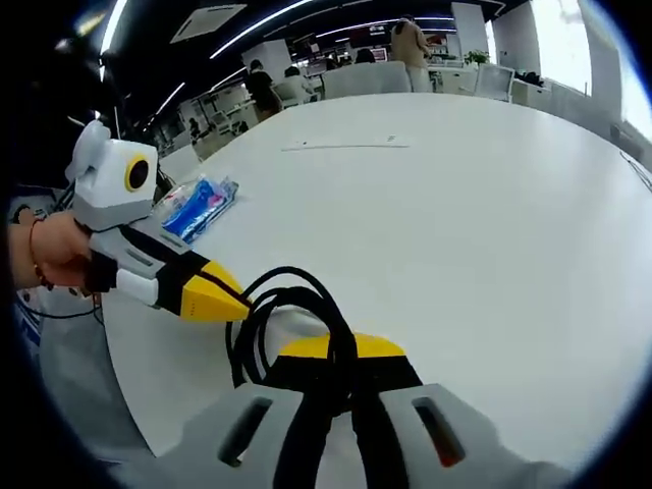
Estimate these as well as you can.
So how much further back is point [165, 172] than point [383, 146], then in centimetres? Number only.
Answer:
117.1
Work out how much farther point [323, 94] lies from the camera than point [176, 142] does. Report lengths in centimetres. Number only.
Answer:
69.8
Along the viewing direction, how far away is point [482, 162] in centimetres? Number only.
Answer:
26.0
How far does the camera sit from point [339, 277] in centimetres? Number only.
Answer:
18.7
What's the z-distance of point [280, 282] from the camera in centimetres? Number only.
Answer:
19.7
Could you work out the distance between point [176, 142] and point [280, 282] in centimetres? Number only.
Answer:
327.8
